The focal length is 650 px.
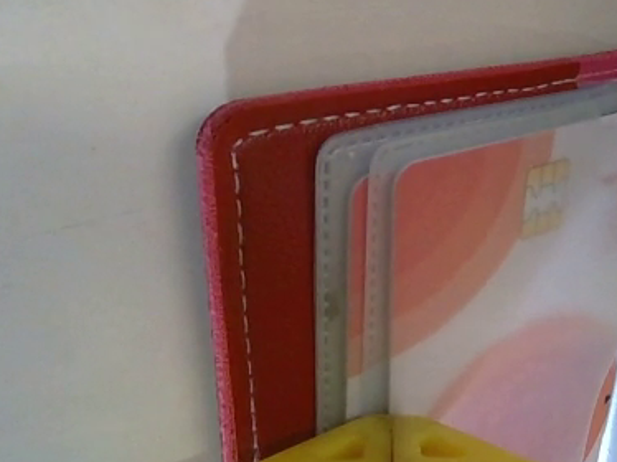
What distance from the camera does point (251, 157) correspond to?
6.8cm

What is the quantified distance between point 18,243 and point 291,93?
31 mm

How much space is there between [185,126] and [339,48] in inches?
0.79

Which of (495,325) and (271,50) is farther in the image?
(495,325)

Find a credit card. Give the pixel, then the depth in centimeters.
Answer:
[513, 278], 9.4 centimeters

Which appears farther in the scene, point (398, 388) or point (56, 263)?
point (398, 388)

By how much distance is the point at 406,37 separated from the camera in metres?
0.079

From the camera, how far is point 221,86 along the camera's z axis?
2.73 inches

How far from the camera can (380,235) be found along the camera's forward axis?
78 mm

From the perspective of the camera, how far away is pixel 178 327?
78 mm

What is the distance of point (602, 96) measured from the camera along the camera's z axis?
0.093m

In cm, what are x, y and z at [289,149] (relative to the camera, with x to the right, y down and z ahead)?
(-0.2, -0.9, 7.0)

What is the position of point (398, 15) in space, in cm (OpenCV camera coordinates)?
(1.1, -2.6, 7.7)

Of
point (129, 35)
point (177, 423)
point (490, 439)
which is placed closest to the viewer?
point (129, 35)

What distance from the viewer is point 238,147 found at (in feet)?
0.220

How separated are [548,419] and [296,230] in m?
0.070

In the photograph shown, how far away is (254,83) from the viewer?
0.071 meters
